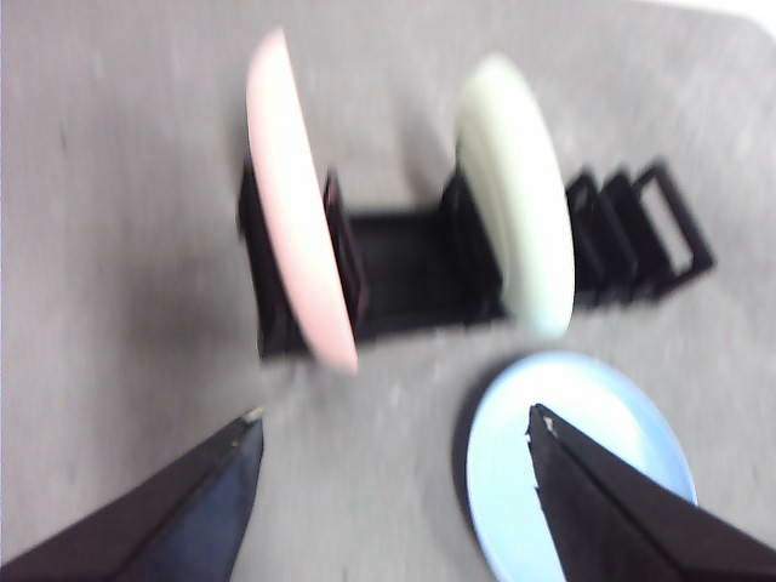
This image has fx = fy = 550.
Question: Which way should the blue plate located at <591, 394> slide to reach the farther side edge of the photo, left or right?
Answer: Left.

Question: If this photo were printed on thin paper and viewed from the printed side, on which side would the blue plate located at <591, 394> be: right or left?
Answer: Right.

